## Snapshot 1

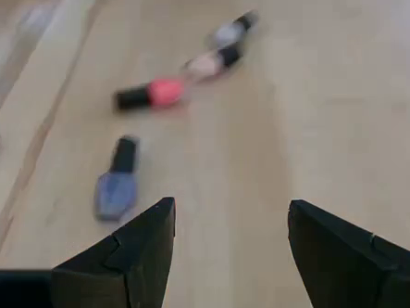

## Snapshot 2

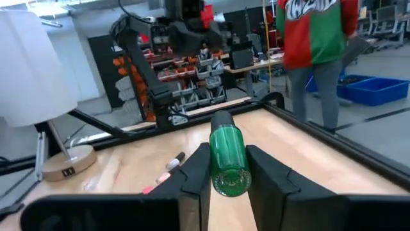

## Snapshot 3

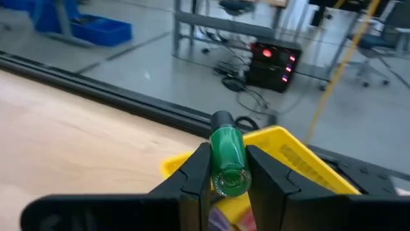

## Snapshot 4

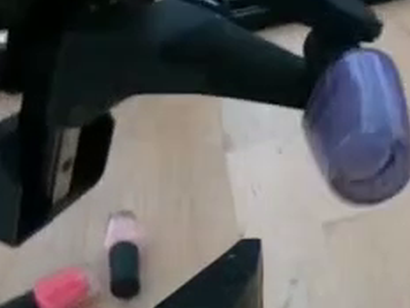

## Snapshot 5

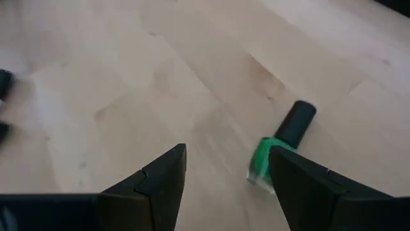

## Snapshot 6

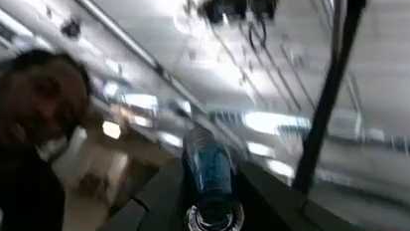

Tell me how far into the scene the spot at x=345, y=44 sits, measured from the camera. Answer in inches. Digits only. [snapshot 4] 5.7
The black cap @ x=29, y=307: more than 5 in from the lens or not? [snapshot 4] yes
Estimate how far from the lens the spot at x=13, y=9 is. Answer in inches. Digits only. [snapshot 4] 5.9
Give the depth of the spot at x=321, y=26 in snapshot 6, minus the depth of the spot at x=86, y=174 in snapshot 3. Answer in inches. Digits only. 76.6
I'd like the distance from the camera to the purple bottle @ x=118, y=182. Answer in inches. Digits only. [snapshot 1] 7.6
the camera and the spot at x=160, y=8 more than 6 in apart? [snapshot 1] yes
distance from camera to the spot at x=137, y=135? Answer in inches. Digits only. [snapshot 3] 11.6
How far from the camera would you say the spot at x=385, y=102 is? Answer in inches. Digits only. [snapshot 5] 5.5
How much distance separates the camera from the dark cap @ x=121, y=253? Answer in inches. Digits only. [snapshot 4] 12.7
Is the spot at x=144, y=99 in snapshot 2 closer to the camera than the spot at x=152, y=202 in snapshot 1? no
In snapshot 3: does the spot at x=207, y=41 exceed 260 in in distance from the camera no
